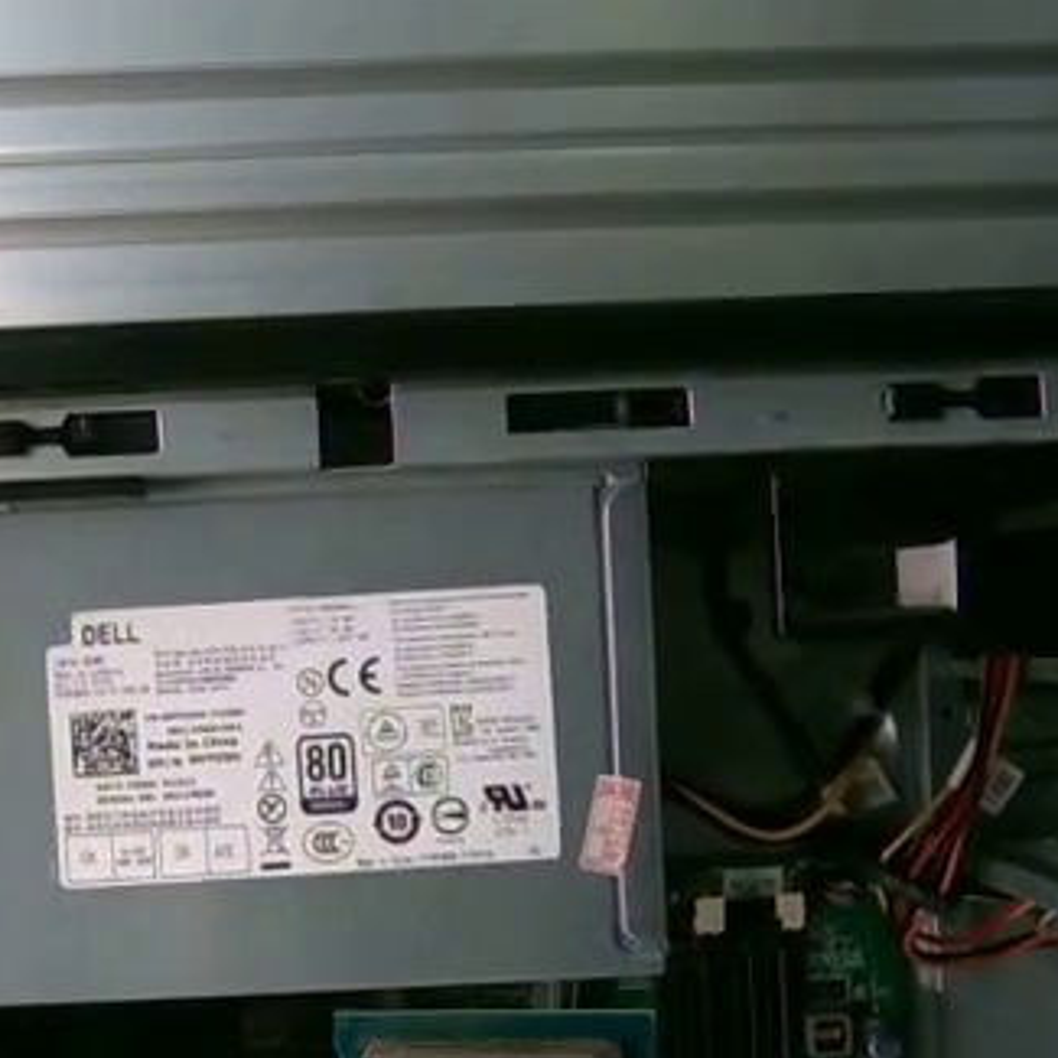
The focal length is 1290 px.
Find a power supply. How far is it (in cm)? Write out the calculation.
Location: (252, 753)
Edge pixels: (229, 493), (253, 991)
Apparent span = sqrt((253 - 229)**2 + (991 - 493)**2) = 499 px
True span ~ 7.7 cm
Distance = focal length * true span / apparent span = 1290 * 7.7 / 499 = 19.9 cm
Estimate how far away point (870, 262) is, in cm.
36.0
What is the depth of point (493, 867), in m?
0.20
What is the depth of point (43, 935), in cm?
19.8
